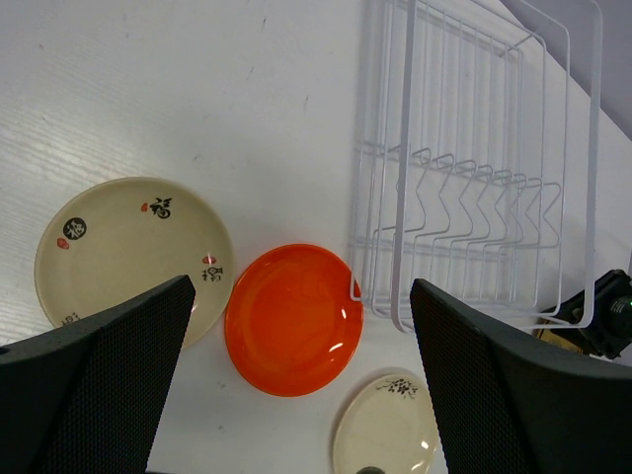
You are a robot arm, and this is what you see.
Q: Pushing it away from the image centre, which direction does the rack at pixel column 466, row 137 go: right or left?
(A) right (B) left
A: A
Q: In a left-to-right mirrored copy of this picture, which half holds the part of the rack at pixel column 466, row 137: left or right?
(A) left (B) right
A: A
